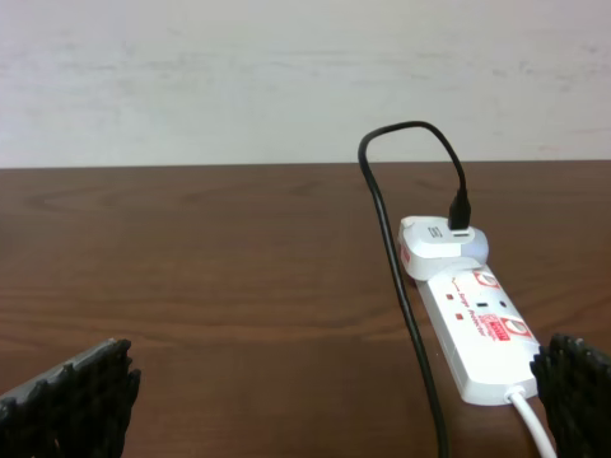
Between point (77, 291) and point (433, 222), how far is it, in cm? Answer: Straight line: 33.1 centimetres.
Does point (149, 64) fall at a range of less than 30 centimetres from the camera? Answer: no
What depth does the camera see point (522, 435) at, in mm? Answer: It's about 243 millimetres away.
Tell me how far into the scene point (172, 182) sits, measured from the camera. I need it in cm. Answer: The depth is 57.4 centimetres.
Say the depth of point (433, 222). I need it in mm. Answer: About 383 millimetres.
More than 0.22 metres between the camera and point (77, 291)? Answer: yes
